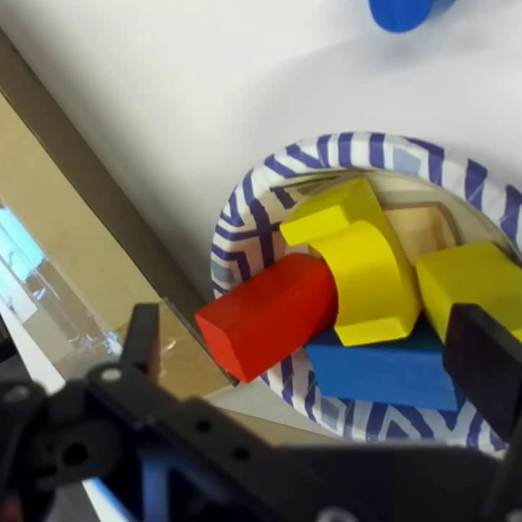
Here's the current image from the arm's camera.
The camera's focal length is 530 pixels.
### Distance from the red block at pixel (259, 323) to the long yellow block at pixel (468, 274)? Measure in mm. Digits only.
81

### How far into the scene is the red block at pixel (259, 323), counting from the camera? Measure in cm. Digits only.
22.1

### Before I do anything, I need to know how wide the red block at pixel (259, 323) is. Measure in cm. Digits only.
3.7

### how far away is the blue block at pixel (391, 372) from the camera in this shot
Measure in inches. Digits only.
8.5

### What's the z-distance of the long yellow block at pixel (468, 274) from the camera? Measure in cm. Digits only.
19.4

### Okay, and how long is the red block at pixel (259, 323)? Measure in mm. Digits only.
62

